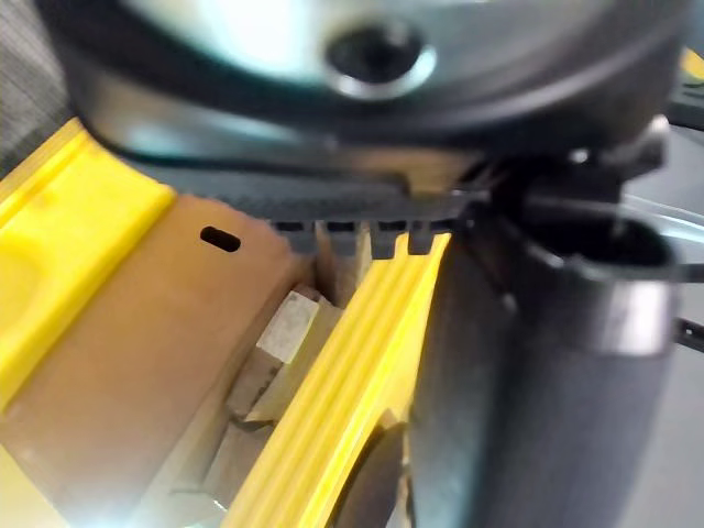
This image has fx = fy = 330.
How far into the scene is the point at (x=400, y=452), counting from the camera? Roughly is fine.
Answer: 0.29 metres
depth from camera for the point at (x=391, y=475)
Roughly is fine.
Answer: 0.27 metres
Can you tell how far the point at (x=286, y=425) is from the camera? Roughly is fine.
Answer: 0.21 metres
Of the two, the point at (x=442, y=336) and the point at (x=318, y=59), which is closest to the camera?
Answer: the point at (x=318, y=59)
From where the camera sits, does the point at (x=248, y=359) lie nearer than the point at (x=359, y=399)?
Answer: nope
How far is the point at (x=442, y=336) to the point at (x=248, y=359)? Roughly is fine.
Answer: 0.45 metres
